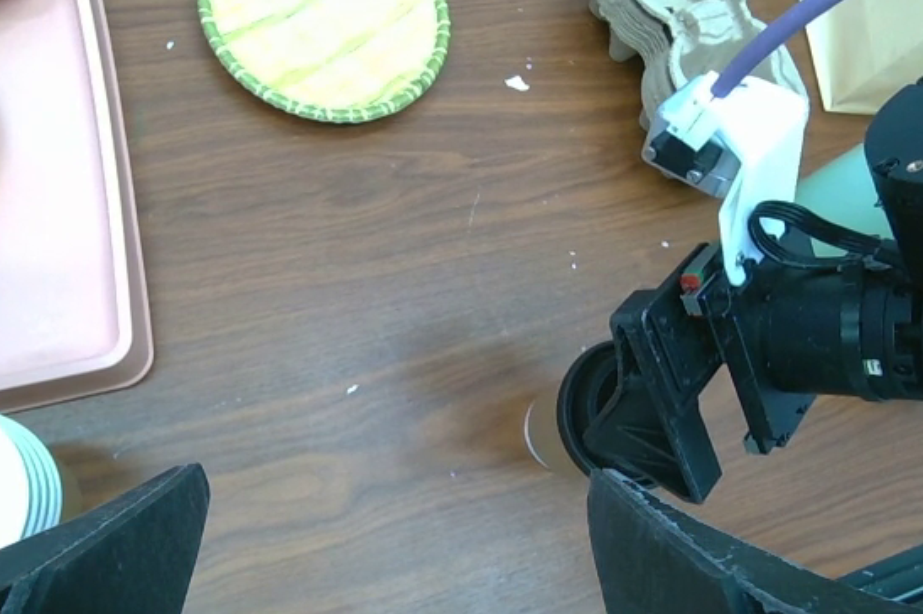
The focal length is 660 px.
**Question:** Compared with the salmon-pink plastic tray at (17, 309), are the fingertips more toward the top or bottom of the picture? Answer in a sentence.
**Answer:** The fingertips are nearer the bottom of the picture than the salmon-pink plastic tray at (17, 309).

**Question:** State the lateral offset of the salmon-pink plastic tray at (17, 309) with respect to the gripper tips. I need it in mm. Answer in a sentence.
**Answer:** Centering the tool tip on the salmon-pink plastic tray calls for a sideways translation of 234 mm left.

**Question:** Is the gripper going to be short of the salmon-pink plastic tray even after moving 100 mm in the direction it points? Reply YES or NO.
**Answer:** YES

